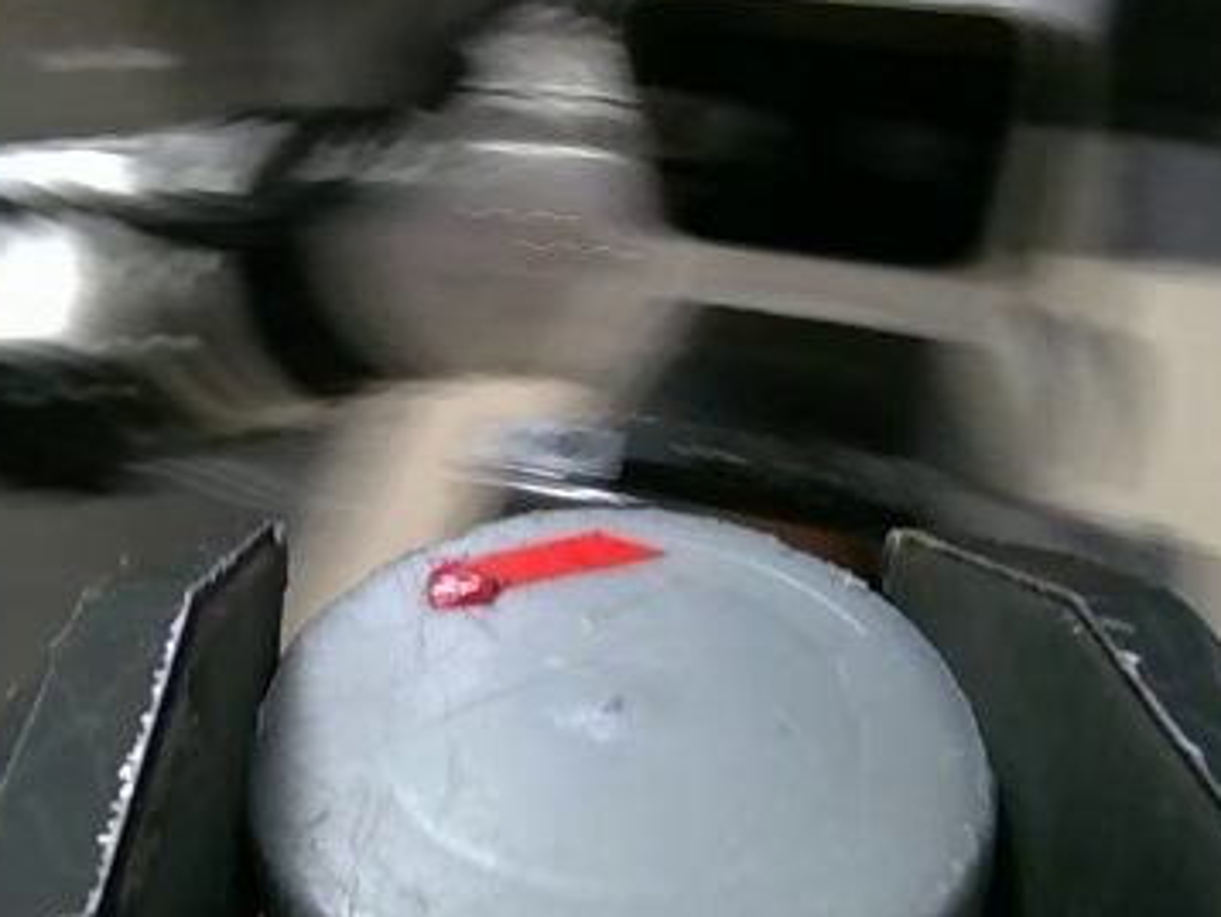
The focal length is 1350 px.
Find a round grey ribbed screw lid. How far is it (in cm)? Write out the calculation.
Pixel: (624, 840)
Endpoints: (254, 829), (990, 829)
Apparent size = 990 - 254 = 736 px
Physical size ≈ 4.2 cm
Depth = focal length × physical size / apparent size = 1350 × 4.2 / 736 = 7.7 cm
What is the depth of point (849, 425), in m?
0.142
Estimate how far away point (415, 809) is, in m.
0.077
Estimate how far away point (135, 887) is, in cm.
6.3
